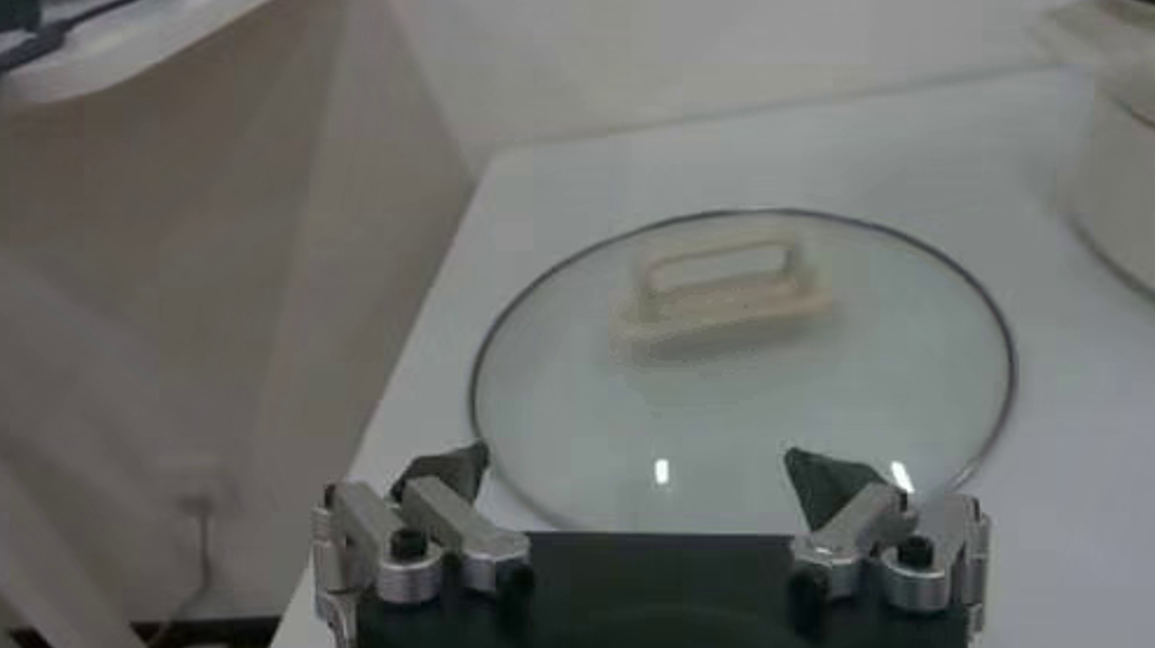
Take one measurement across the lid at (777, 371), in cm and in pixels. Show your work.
Real size ≈ 27.4 cm
Edges: (475, 371), (1013, 371)
Apparent size = 1013 - 475 = 538 px
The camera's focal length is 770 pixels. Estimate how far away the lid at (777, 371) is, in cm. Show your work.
Depth = focal length · real size / apparent size = 770 · 27.4 / 538 = 39.2 cm
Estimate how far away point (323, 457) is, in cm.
94.1
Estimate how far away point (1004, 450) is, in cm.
32.5
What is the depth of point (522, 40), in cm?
65.2
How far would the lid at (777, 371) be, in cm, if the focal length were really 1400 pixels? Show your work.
Depth = focal length · real size / apparent size = 1400 · 27.4 / 538 = 71.3 cm
